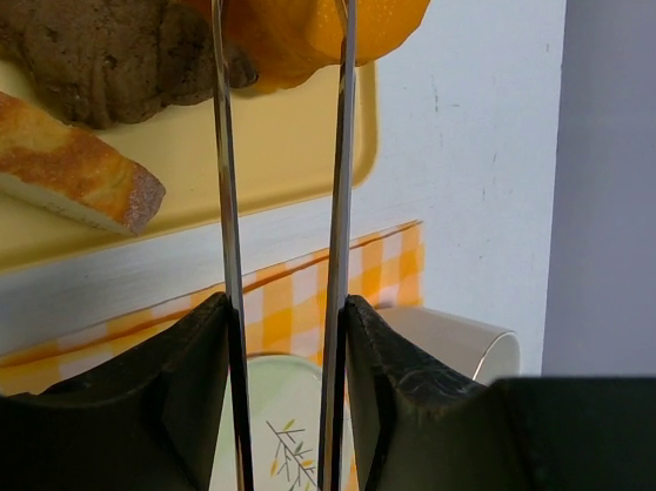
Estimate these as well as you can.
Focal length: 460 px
Is the point at (x=121, y=40) nearer the camera than the point at (x=401, y=179) is? (yes/no) Yes
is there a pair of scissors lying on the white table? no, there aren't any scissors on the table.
What is the depth value of the bread at (x=64, y=168), in centimeters? Round it. Number only. 15
Relative to the camera, is the crusted slice at (x=41, y=153) nearer than the point at (x=583, y=334)? (yes/no) Yes
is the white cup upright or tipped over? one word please tipped
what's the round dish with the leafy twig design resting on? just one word cloth
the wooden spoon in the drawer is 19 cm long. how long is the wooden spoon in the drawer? the wooden spoon is 19 cm long.
